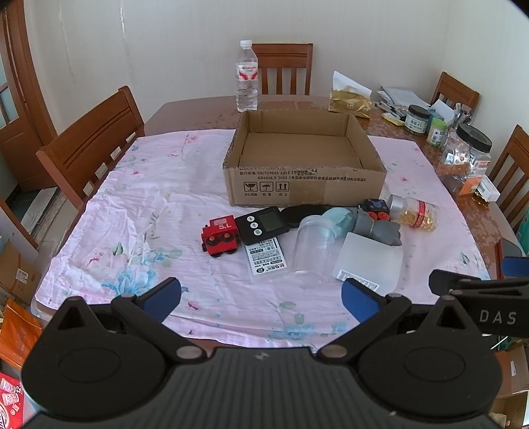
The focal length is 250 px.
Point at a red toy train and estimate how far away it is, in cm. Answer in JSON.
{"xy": [220, 236], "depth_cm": 33.0}
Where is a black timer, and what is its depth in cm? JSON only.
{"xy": [263, 224], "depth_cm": 35.1}
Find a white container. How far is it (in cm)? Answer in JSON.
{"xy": [367, 261], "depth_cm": 28.3}
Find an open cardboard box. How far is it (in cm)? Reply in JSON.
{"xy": [304, 185], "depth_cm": 36.4}
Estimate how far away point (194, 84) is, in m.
1.31
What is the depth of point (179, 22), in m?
1.01
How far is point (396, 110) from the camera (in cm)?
69.6
